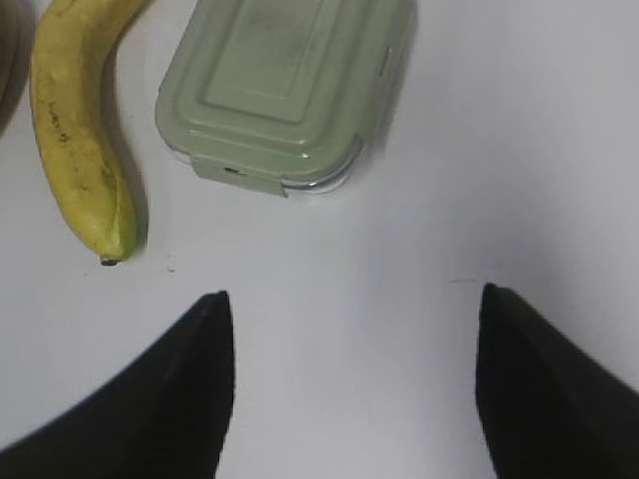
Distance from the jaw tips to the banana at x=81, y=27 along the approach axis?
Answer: 26.6 cm
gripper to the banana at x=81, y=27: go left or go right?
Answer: left
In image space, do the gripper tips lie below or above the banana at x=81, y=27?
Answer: below
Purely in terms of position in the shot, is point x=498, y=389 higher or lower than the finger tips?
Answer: lower
